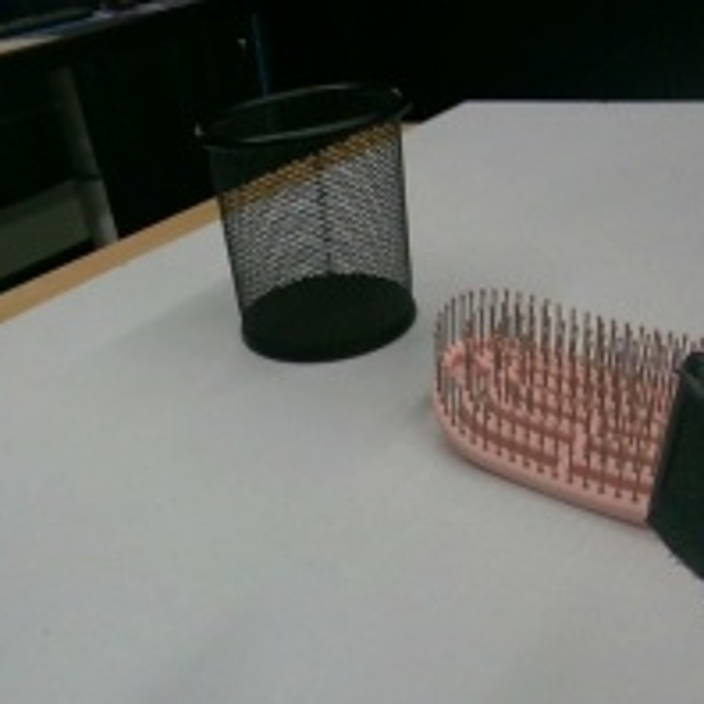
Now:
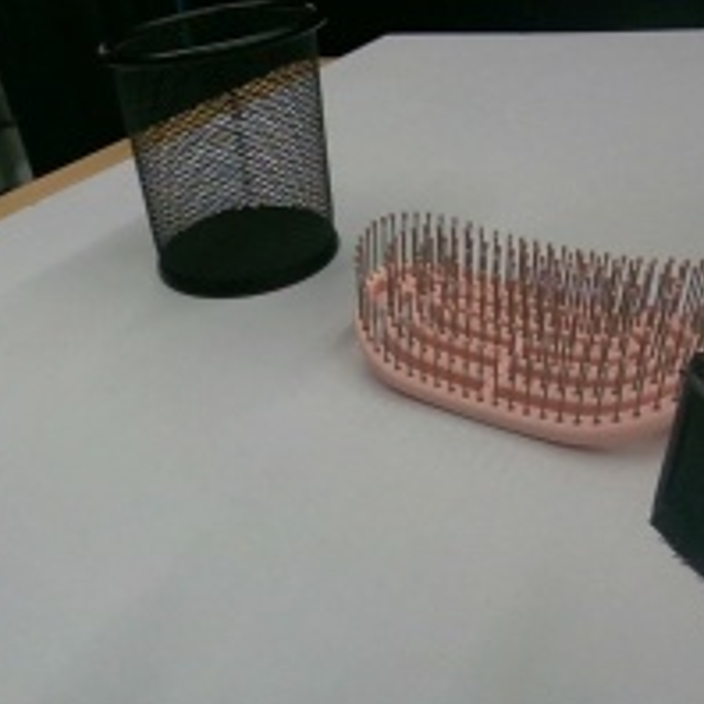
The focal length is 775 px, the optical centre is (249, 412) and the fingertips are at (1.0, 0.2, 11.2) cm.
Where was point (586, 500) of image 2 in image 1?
[657, 575]
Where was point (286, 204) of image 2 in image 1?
[366, 274]
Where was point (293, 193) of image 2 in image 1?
[373, 263]
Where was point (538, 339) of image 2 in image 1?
[615, 418]
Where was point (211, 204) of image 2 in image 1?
[293, 270]
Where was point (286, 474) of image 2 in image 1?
[360, 541]
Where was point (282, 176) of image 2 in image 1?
[363, 245]
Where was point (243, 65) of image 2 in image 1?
[329, 142]
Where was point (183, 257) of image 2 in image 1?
[265, 322]
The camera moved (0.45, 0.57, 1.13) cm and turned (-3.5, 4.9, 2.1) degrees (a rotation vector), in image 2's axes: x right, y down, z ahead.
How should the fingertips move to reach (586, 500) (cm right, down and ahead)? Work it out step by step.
Match in image 1: (657, 575)
Lens distortion: small
Without the rotation = (657, 575) rotated by (3.5, -4.9, -2.1) degrees = (577, 508)
Parallax in x = 577 - 586 = -9 px, too small to triangulate
Depth by eye ~ 20.4 cm
Right of the camera = (x - centre x) * depth / focal length = (586 - 249) * 20.4 / 775 = 8.9 cm
Down from the camera = (y - centre y) * depth / focal length = (500 - 412) * 20.4 / 775 = 2.3 cm
Offset = (right, down, depth) - fingertips = (8.9, 2.3, 20.4) - (1.0, 0.2, 11.2) = (7.9, 2.1, 9.2) cm
Between the fingers? no
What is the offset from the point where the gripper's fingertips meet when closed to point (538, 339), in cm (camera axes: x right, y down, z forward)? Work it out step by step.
Match in image 1: (615, 418)
Lens distortion: small
Without the rotation = (615, 418) rotated by (3.5, -4.9, -2.1) degrees = (537, 359)
Parallax in y = 359 - 339 = 20 px
Pixels from centre = 359 - 412 = -53 px
Depth = (focal length * move down - pixels from centre * move ahead) / parallax = (775 * 0.57 - (-53) * 1.13) / 20 = (441.75 - (-59.89)) / 20 = 501.64 / 20 = 25.1 cm
Right of the camera = (x - centre x) * depth / focal length = (538 - 249) * 25.1 / 775 = 9.4 cm
Down from the camera = (y - centre y) * depth / focal length = (339 - 412) * 25.1 / 775 = -2.4 cm
Offset = (right, down, depth) - fingertips = (9.4, -2.4, 25.1) - (1.0, 0.2, 11.2) = (8.4, -2.6, 13.9) cm
Between the fingers? no
